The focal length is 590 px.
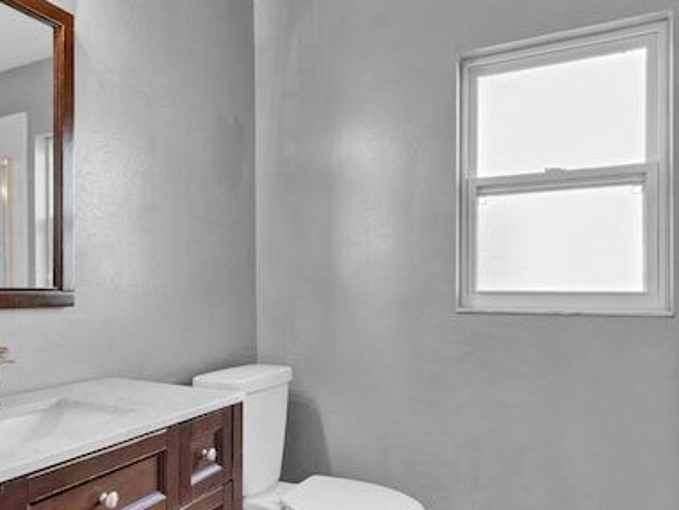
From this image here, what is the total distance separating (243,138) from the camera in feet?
8.31

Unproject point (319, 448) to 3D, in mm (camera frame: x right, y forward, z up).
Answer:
(-86, 2444, -822)

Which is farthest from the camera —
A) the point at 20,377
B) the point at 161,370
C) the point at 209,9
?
the point at 209,9

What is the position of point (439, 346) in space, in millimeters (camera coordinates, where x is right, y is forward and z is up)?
(376, 2275, -355)

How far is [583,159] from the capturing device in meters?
2.22

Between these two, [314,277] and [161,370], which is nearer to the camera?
[161,370]

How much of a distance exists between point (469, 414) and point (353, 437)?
0.48m

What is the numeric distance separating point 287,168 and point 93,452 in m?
1.70

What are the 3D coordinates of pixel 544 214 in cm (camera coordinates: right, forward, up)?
(75, 227, 14)

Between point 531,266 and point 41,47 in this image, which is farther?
point 531,266

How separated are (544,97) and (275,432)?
1.61 metres

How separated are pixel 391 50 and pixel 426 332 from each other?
1118mm

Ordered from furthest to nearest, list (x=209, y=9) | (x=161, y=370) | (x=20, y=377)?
(x=209, y=9) > (x=161, y=370) > (x=20, y=377)

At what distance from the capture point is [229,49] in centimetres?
246

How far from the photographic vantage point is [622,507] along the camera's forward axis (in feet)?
6.61

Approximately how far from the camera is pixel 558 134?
7.43ft

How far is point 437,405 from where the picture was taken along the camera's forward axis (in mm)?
2266

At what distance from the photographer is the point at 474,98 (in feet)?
7.75

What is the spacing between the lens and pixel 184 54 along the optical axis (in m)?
2.17

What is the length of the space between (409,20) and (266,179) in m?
0.85

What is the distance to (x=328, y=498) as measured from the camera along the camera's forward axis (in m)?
1.99

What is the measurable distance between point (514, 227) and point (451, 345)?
50 centimetres

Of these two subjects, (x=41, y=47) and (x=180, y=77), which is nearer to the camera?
(x=41, y=47)
